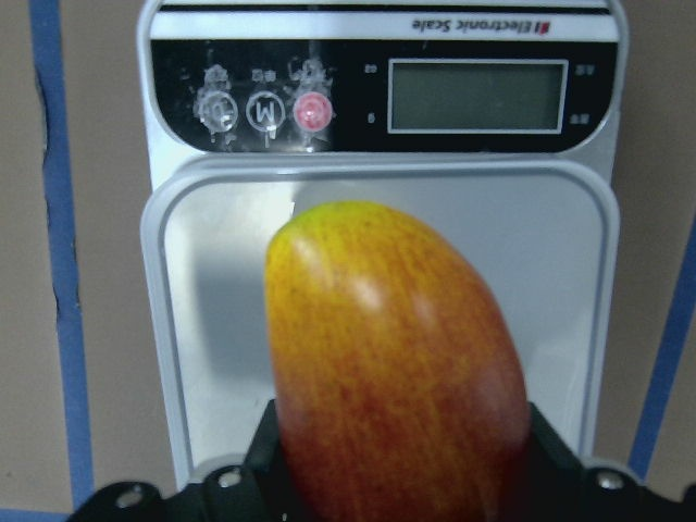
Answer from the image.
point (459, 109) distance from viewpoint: 0.156 meters.
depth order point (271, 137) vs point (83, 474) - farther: Point (83, 474).
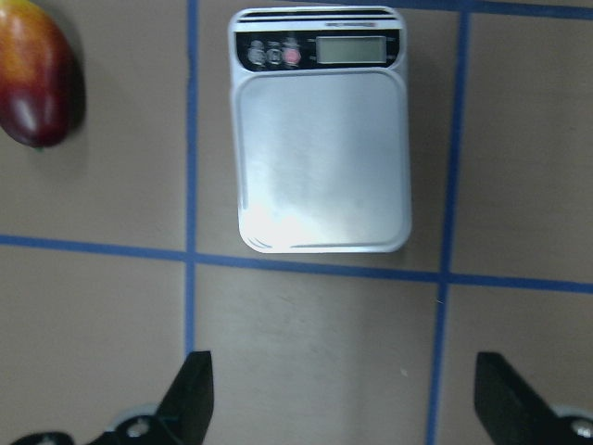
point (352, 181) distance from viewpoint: 0.363 meters.
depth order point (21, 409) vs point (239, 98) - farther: Point (21, 409).
